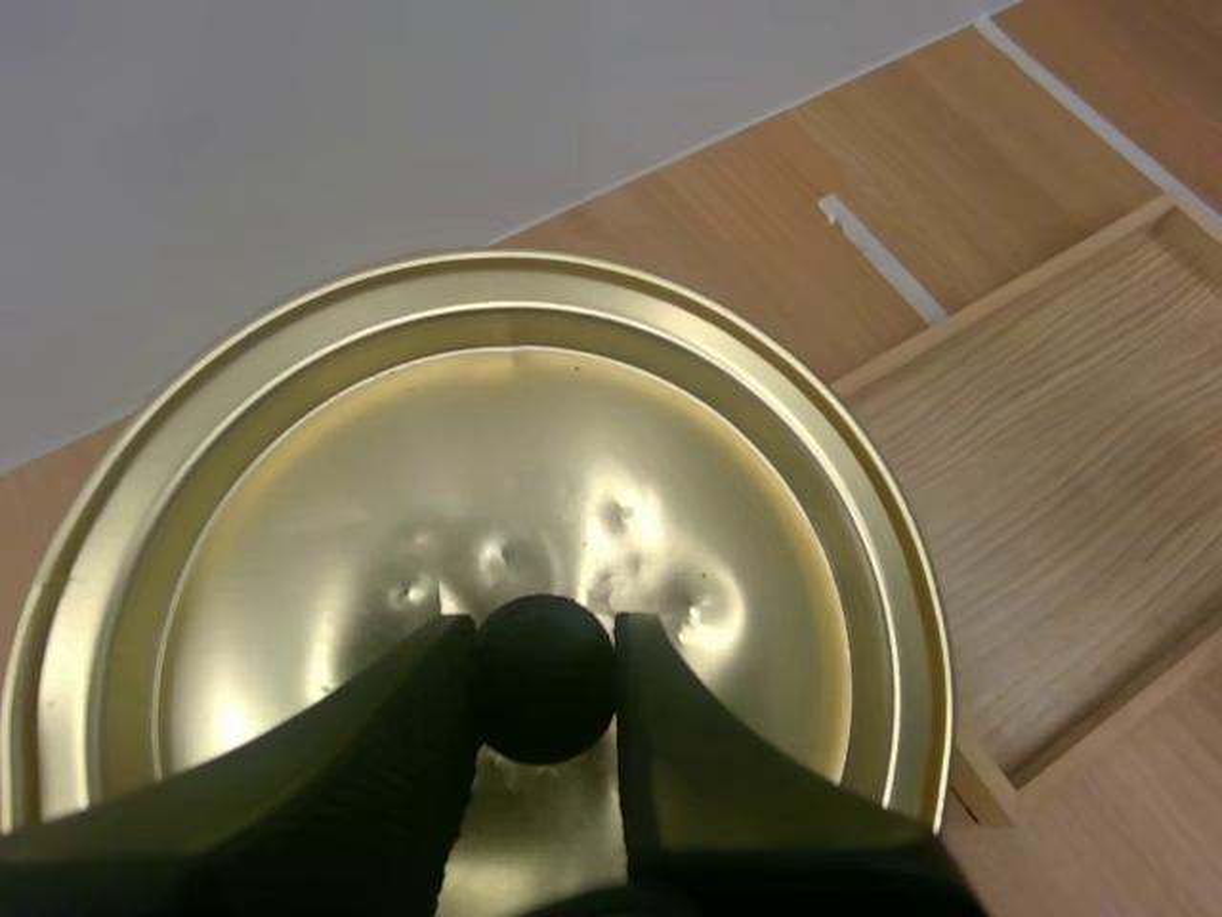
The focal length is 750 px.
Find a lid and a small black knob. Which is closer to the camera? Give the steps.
Lid: at (447, 434), depth ≈ 14.8 cm
Small black knob: at (545, 654), depth ≈ 11.9 cm
Compare the depths: 11.9 < 14.8
Closer to the camera: small black knob
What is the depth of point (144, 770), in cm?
12.6
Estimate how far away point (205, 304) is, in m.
0.281
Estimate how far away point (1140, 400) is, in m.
0.322
